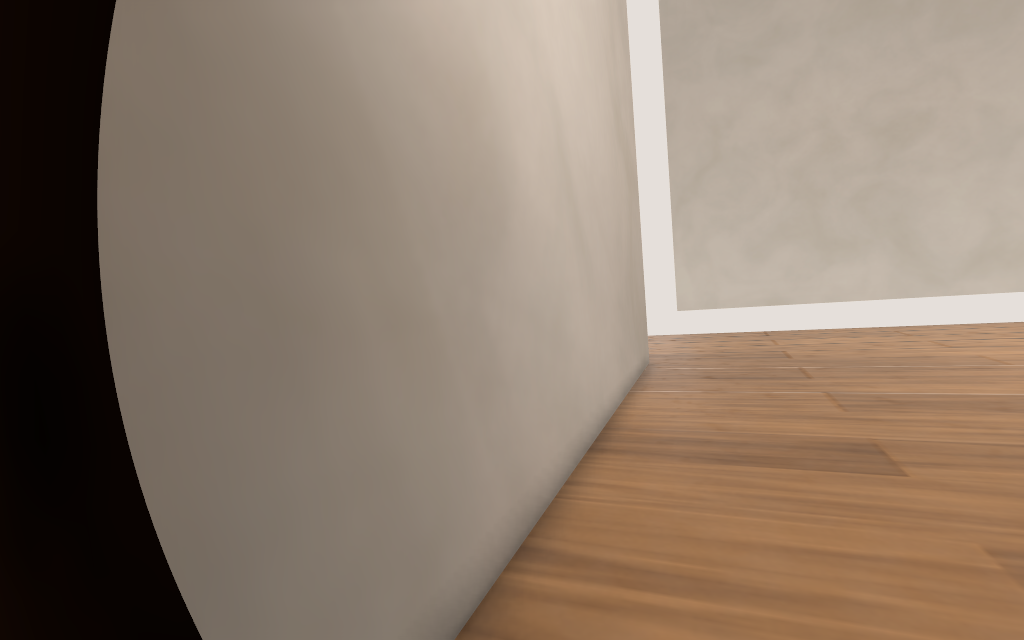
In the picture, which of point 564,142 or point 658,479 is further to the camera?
point 564,142

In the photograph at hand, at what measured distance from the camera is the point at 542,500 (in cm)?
47.5

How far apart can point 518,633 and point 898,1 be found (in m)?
3.956

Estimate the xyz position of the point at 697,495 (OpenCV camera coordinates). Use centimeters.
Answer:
(19.3, 18.3, 48.8)

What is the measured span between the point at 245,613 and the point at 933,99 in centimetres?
389.9

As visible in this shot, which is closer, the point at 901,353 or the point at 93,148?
the point at 93,148

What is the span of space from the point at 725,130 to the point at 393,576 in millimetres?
3589

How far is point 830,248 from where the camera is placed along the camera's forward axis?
3.005 m

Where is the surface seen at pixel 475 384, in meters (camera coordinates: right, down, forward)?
(-0.028, 0.049, 0.355)

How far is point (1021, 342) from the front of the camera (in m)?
1.174

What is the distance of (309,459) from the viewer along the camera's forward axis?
0.208 meters

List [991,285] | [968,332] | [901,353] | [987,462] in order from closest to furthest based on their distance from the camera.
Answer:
[987,462] → [901,353] → [968,332] → [991,285]

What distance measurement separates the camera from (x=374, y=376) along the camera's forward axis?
0.250m

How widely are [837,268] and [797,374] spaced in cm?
250.6

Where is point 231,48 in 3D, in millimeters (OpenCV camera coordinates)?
(-110, -106, 183)

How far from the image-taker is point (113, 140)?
14.5cm

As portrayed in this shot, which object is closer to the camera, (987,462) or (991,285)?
(987,462)

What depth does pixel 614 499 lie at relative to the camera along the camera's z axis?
0.494 meters

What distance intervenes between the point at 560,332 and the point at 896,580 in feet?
1.170

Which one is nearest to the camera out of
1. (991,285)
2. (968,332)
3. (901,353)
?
(901,353)

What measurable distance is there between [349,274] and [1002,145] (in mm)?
3861

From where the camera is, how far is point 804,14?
116.33 inches

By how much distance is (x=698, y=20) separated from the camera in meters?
3.188
